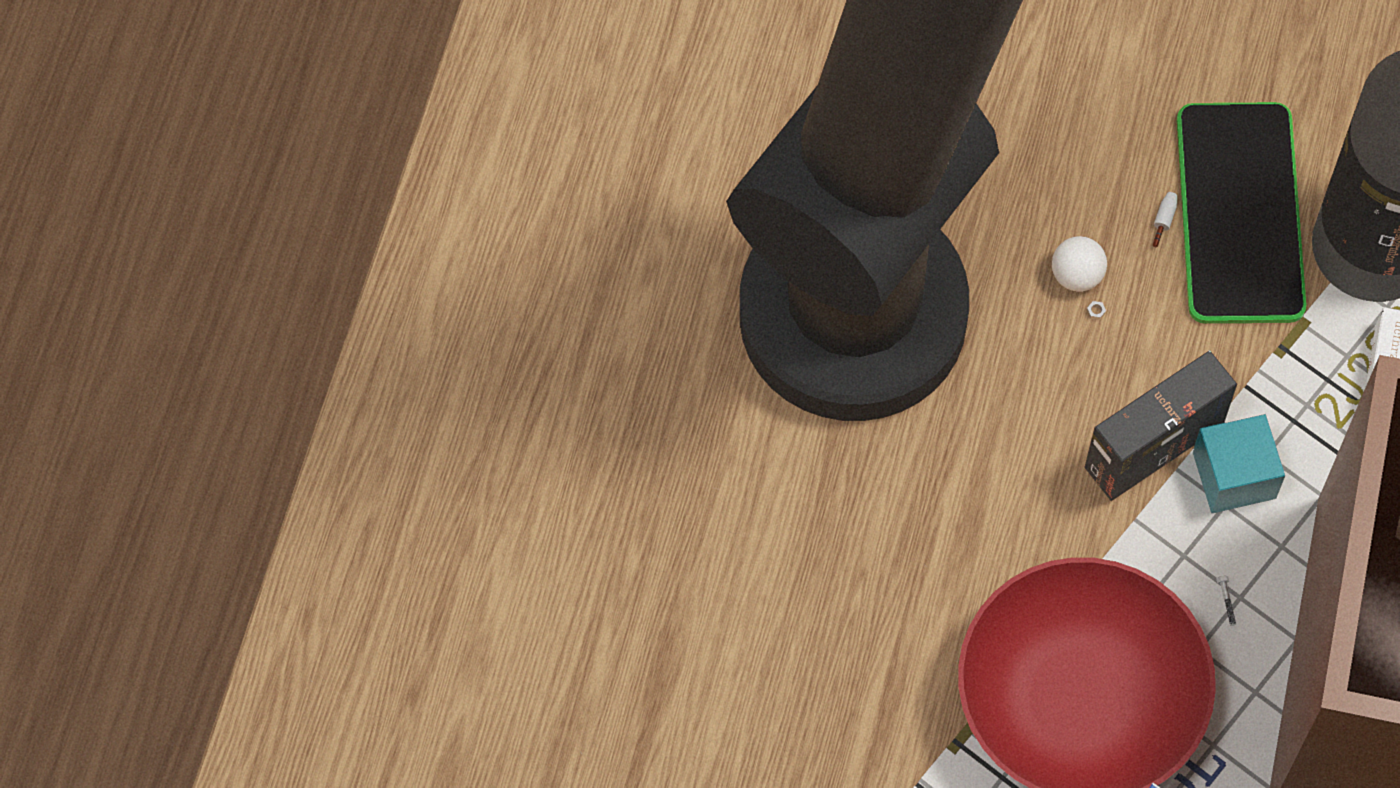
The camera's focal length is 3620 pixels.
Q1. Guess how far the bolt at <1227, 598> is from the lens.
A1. 2.10 meters

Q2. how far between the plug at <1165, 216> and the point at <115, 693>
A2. 1.23 meters

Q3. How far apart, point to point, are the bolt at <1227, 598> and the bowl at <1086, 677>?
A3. 0.10 meters

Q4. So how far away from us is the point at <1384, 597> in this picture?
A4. 2.10 meters

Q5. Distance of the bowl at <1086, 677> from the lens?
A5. 2.08 meters

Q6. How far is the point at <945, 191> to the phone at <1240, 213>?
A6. 0.30 meters

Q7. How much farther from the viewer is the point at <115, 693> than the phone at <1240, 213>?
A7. 0.88 meters

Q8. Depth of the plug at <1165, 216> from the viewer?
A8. 2.19 meters

